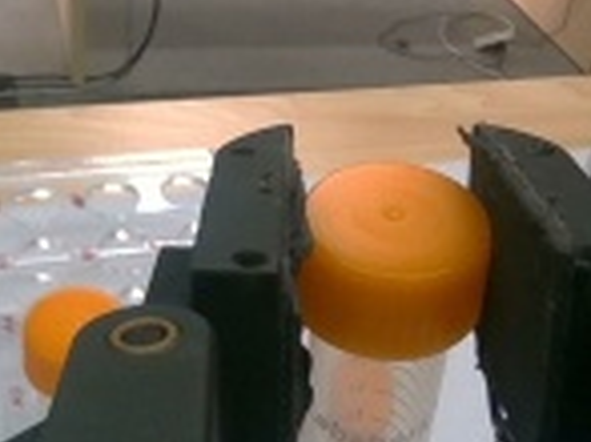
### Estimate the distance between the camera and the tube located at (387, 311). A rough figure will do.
95 millimetres

